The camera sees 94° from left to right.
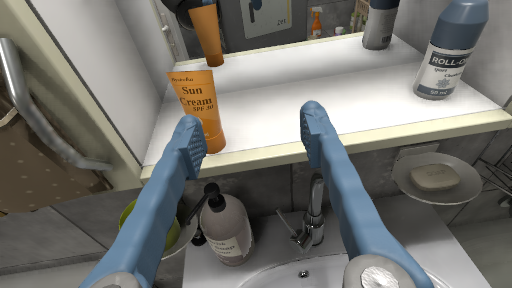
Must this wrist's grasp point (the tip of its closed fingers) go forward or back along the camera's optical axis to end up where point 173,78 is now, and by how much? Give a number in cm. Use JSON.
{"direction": "forward", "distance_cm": 4.0}

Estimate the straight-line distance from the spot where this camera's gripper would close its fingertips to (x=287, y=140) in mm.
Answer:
95

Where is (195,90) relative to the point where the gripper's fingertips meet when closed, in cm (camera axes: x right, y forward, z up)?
(-5.2, 4.2, 3.8)

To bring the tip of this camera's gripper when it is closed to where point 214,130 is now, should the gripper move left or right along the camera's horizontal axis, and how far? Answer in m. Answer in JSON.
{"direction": "left", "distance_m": 0.039}

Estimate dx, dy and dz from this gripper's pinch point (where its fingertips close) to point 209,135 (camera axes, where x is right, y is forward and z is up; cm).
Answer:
(-4.4, 6.8, -0.2)

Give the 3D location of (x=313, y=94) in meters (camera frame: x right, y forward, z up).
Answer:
(0.076, 0.320, 0.066)

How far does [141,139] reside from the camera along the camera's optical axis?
0.881 ft

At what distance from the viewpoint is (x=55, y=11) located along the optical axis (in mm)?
171

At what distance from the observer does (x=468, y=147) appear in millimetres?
511

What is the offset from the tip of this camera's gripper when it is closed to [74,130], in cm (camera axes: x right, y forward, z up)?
(-14.8, 2.5, 0.1)

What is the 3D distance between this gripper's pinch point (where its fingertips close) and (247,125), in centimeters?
11.5

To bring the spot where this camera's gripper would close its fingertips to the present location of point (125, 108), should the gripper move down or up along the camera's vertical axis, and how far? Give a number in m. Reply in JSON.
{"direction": "up", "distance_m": 0.025}

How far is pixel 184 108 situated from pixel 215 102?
0.104ft

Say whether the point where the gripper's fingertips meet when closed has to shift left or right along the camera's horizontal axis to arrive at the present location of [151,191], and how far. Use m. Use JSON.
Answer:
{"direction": "left", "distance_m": 0.045}

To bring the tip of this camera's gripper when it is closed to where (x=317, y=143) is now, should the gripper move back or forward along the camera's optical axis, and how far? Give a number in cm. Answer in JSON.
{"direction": "back", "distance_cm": 3.7}

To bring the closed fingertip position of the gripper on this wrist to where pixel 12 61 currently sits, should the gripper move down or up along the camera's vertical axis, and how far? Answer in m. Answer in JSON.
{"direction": "up", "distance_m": 0.040}

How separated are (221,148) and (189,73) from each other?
8.7 cm

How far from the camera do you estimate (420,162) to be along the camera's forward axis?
496mm

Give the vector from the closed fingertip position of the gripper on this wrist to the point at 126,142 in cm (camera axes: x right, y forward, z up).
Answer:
(-12.4, 6.1, -0.9)
